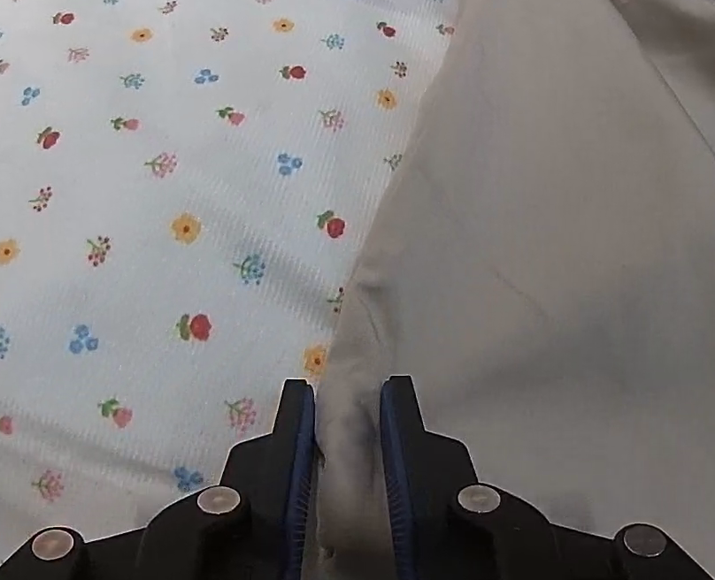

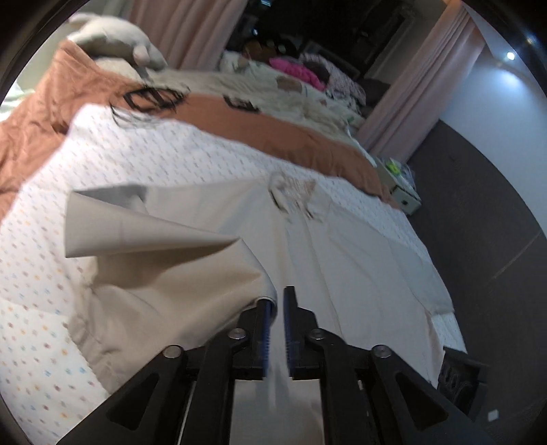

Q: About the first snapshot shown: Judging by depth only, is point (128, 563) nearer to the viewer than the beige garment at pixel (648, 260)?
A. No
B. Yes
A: B.
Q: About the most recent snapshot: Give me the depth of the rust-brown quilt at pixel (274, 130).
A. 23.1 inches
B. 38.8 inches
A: A.
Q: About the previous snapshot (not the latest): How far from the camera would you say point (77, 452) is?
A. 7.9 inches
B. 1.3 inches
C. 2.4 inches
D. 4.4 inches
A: D.
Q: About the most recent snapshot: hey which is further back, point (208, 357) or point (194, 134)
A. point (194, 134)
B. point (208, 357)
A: A.
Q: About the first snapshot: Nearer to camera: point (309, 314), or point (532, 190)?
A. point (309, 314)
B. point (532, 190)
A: A.
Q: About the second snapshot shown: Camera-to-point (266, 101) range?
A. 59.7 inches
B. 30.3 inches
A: B.
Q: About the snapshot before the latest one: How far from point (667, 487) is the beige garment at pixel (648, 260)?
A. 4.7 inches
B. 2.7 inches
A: B.
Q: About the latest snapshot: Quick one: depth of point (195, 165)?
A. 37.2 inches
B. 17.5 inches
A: B.
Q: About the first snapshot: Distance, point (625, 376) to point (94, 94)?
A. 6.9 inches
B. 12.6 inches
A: A.
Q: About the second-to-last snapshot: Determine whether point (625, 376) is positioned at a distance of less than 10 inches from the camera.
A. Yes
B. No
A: A.
